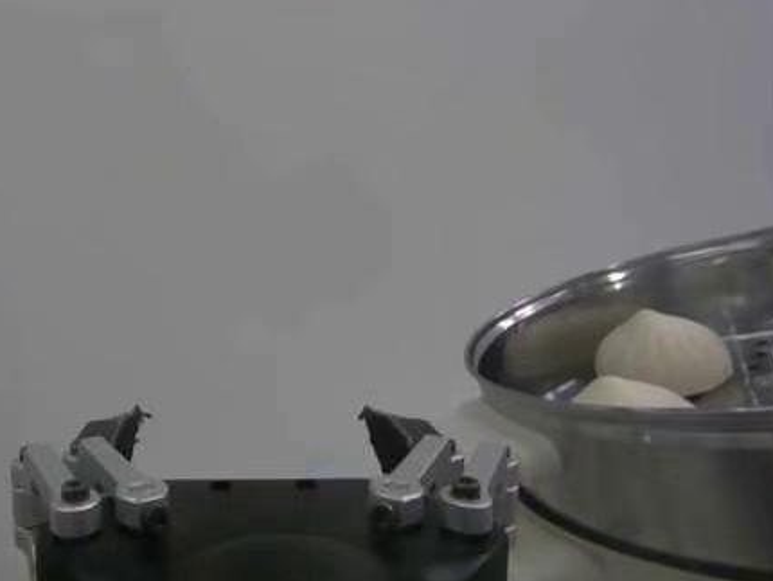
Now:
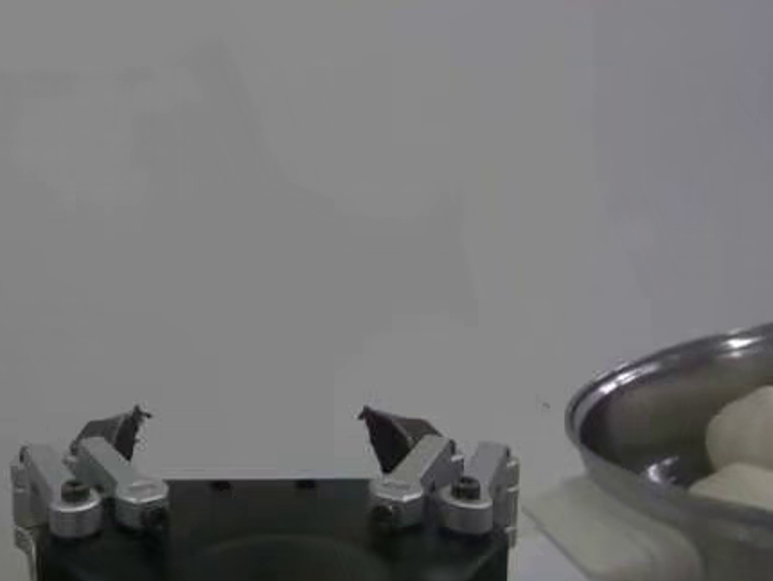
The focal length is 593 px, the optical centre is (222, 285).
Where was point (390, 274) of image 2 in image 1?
[323, 232]
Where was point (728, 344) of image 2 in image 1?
[609, 277]
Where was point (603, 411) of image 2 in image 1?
[502, 345]
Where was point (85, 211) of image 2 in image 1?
[22, 183]
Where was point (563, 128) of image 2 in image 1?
[479, 85]
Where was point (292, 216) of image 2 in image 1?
[226, 180]
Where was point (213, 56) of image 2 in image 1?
[141, 24]
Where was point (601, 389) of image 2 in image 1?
[500, 325]
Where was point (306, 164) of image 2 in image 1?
[237, 128]
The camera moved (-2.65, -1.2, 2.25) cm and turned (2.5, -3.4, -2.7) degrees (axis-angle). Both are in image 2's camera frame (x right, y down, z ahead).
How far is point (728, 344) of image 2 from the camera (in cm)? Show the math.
Match in image 1: (609, 277)
Lens distortion: too large to triangulate
Depth ≈ 39.3 cm
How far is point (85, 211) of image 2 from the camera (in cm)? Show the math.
Match in image 1: (22, 183)
Lens distortion: small
Corrected for the turn = (22, 183) rotated by (-2.5, 3.4, 2.7) degrees = (66, 203)
Shift in x = 66 − 85 = -19 px
Pixels from centre = 66 − 222 = -156 px
Depth = (focal length × move right − pixels from centre × move ahead) ÷ shift = (593 × (-2.65) − (-156) × 2.25) ÷ (-19) = (-1571.45 − (-351)) ÷ (-19) = -1220.45 ÷ (-19) = 64.2 cm
